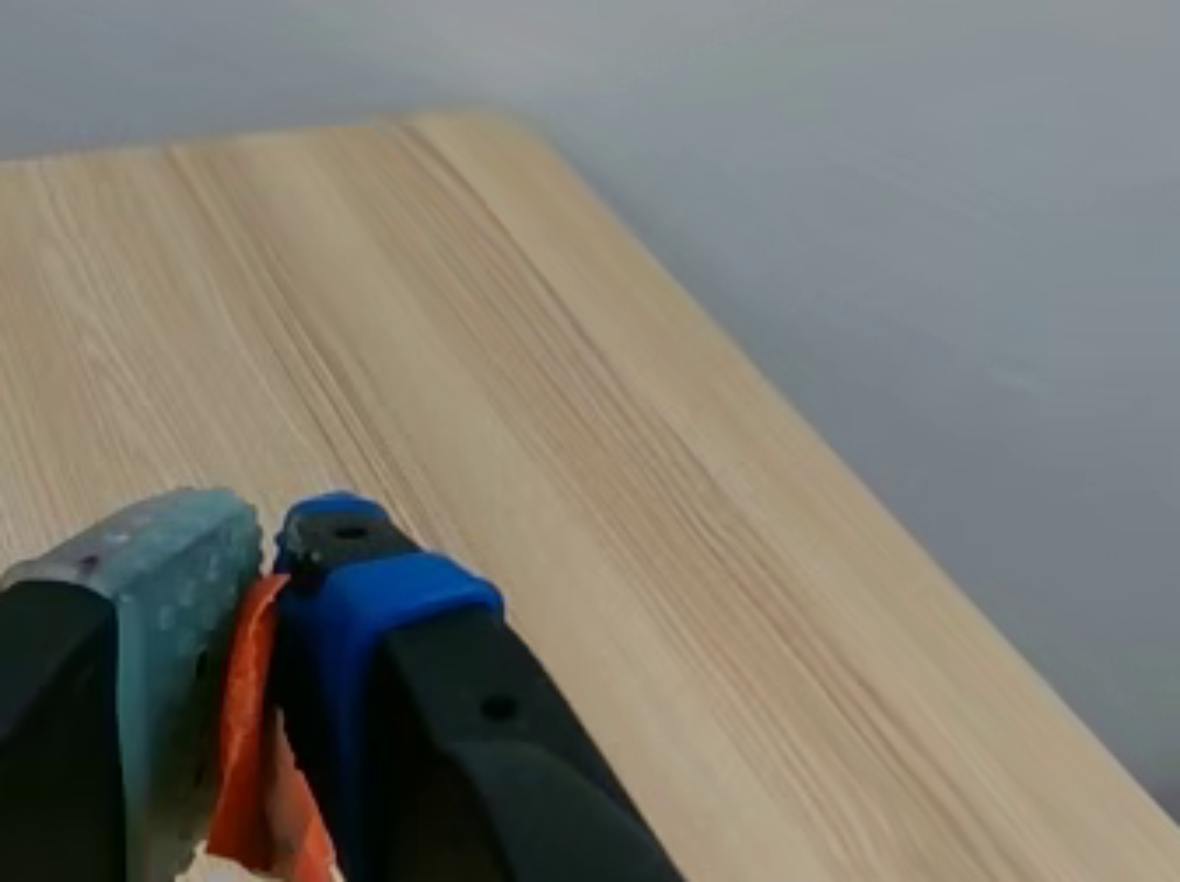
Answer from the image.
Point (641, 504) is 0.0 cm above the work surface.
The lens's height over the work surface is 42.0 cm.
